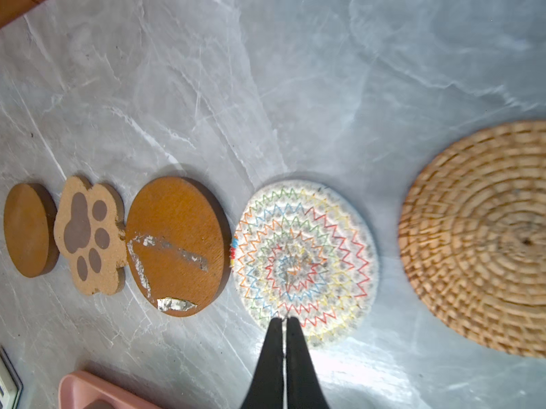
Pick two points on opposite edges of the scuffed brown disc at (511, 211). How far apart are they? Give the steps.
Physical span ≈ 10.5 cm
Edge pixels: (511, 123), (511, 353)
Apparent span = 353 - 123 = 230 px
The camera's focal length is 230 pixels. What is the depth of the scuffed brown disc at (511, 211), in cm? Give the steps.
Distance from the camera = focal length × physical span / apparent span = 230 × 10.5 / 230 = 10.5 cm
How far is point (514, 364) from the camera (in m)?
0.117
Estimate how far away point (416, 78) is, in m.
0.128
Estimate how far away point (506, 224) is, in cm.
11.2
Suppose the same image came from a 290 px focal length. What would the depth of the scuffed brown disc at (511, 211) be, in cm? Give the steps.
Distance from the camera = focal length × physical span / apparent span = 290 × 10.5 / 230 = 13.2 cm
